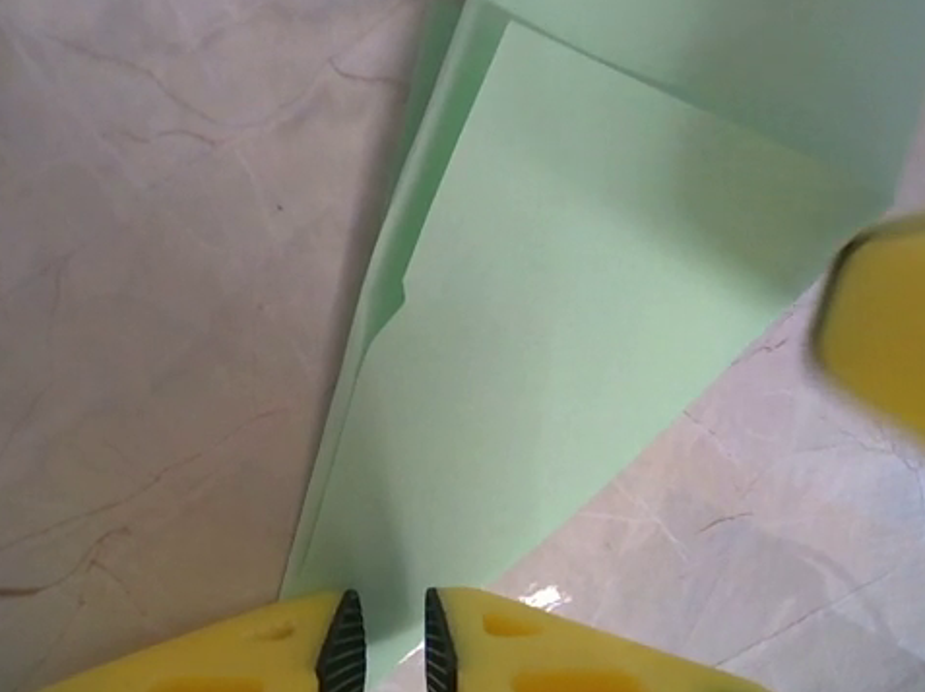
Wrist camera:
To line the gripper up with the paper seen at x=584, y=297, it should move 0.026 m right and 0.033 m up.
